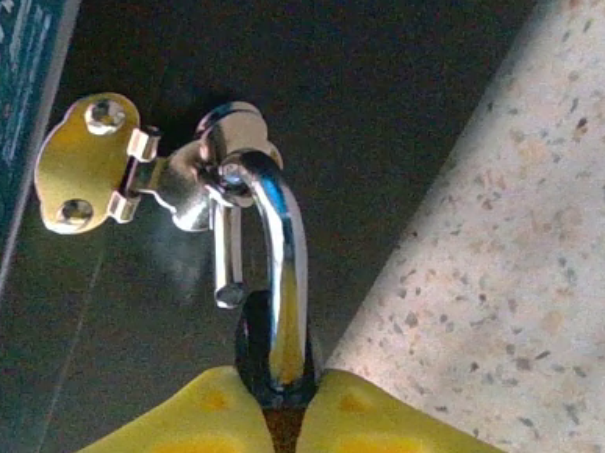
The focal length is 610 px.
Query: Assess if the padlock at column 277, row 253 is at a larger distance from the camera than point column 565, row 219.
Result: nope
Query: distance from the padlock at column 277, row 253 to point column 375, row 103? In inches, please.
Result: roughly 1.8 inches
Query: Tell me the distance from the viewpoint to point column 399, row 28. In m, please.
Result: roughly 0.107 metres
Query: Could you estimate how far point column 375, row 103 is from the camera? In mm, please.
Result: roughly 116 millimetres
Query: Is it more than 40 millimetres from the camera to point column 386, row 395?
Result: yep
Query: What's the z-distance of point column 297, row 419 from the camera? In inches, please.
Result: roughly 3.1 inches
